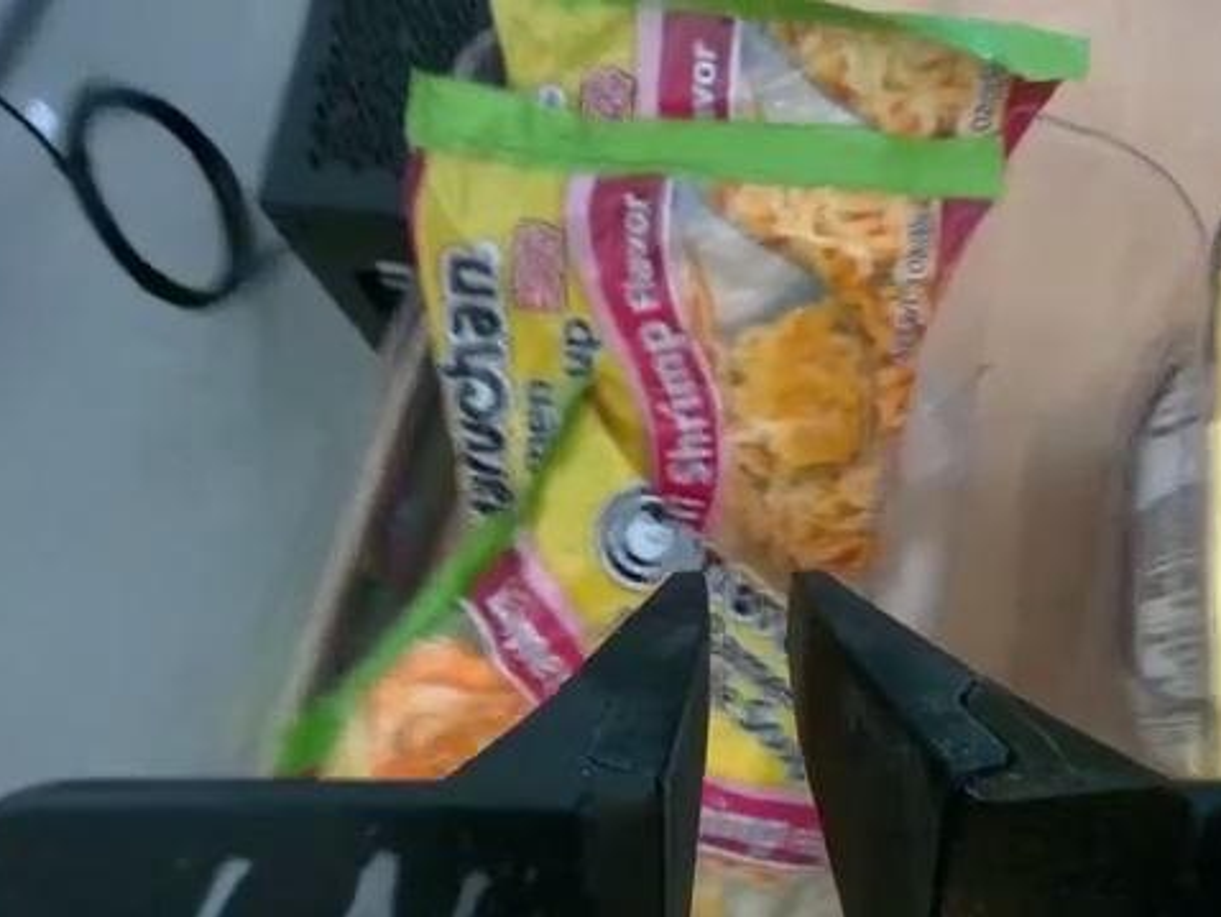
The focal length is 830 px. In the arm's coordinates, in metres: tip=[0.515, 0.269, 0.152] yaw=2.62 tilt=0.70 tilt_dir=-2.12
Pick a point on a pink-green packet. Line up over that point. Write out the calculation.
Pink-green packet: at (744, 601)
Going straight down, the gripper lands at: (728, 678)
Offset right in the image: about 0.004 m
Offset up in the image: about 0.016 m
Image right, in the arm's axes = (cos(yaw), sin(yaw)) = (cos(2.62), sin(2.62)) = (-0.867, 0.498)
Image up, in the arm's axes = (-sin(yaw), cos(yaw)) = (-0.498, -0.867)
Move = offset right * image right + offset up * image up = 0.004 * (-0.867, 0.498) + 0.016 * (-0.498, -0.867) = (-0.011, -0.012) m
Target = tip + move = (0.515, 0.269) + (-0.011, -0.012) = (0.504, 0.257) m
Distance to move = sqrt((-0.011)^2 + (-0.012)^2) = 0.016 m
Lined up before moving (within 0.02 m)? 0.016 < 0.02, so yes
